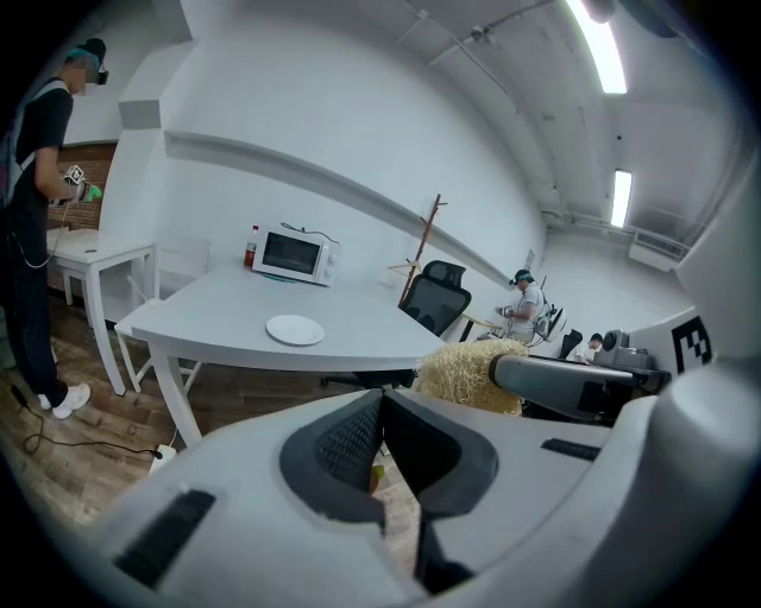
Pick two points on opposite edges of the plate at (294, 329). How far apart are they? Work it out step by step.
Real span ≈ 14.8 cm
Edge pixels: (266, 331), (324, 331)
Span in the image = 324 − 266 = 58 px
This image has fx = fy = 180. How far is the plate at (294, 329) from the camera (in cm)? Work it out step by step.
Distance = focal length × real span / span in the image = 180 × 14.8 / 58 = 45.9 cm
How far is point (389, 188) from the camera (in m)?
1.24
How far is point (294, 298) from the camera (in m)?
0.66
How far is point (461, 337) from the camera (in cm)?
228.7
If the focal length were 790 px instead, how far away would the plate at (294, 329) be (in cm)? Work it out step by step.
Distance = focal length × real span / span in the image = 790 × 14.8 / 58 = 201.6 cm
